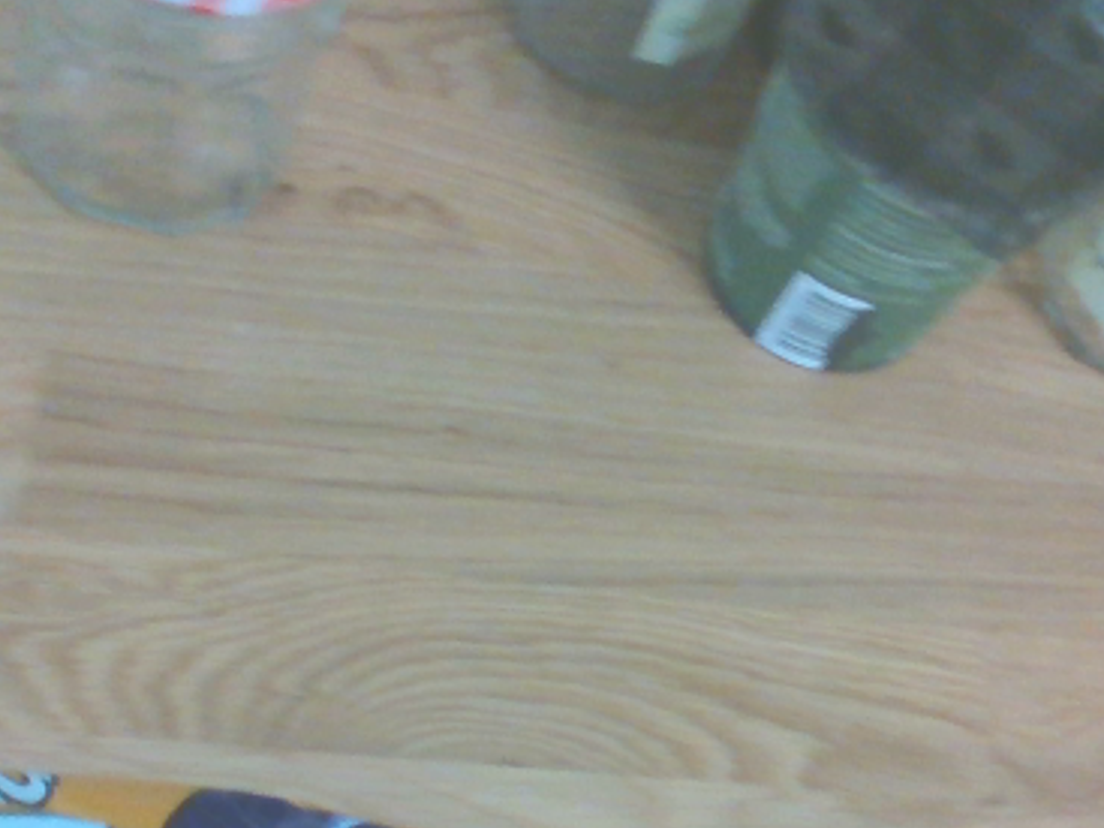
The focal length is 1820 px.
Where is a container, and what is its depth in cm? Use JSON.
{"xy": [163, 79], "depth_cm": 42.5}
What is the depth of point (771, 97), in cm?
46.0
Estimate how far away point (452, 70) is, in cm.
52.4
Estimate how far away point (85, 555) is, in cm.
43.1
